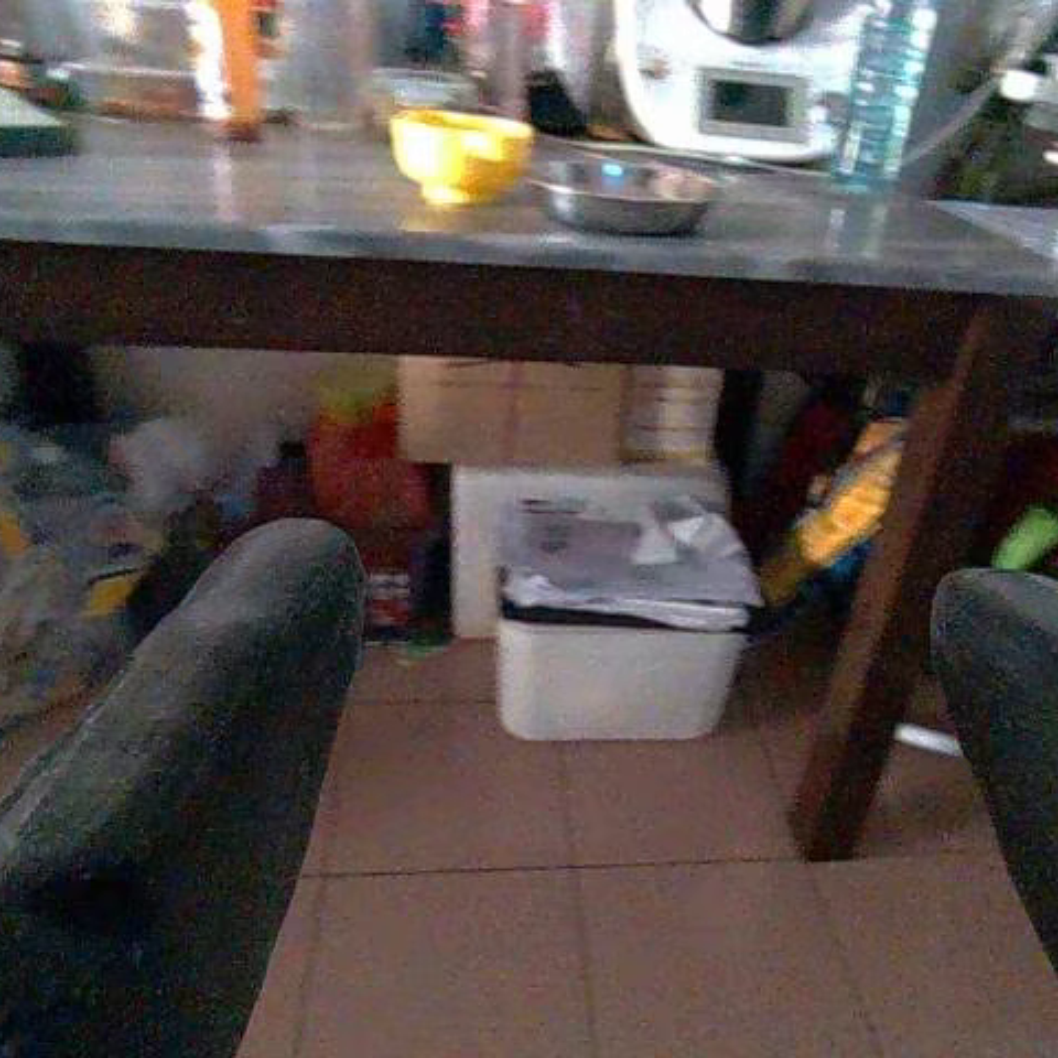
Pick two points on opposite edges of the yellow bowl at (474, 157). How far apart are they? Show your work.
Real size ≈ 10.7 cm
Opposite edges: (395, 157), (527, 157)
Size in pixels = 527 - 395 = 132 px
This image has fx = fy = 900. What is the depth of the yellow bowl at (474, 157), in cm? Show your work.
Depth = focal length × real size / size in pixels = 900 × 10.7 / 132 = 73.0 cm
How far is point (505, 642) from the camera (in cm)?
112.4
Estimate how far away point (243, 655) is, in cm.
7.4
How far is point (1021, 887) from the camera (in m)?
0.084
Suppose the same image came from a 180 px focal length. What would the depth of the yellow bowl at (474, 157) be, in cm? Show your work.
Depth = focal length × real size / size in pixels = 180 × 10.7 / 132 = 14.6 cm
